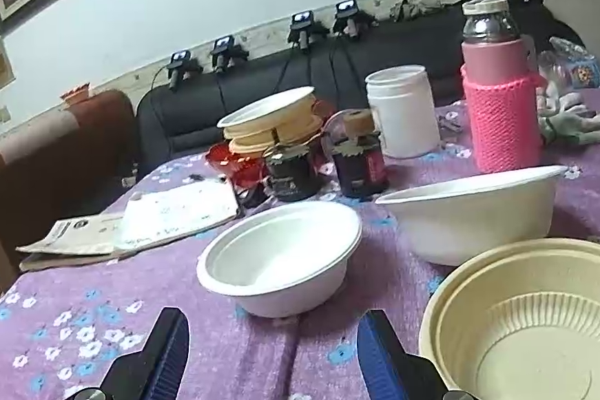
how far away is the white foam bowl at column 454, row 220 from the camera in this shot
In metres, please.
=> 0.244 metres
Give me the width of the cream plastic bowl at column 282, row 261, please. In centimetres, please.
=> 11.6 centimetres
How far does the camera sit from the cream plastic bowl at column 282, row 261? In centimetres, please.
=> 35.7 centimetres
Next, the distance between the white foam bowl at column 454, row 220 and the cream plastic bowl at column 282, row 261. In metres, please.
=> 0.157 metres
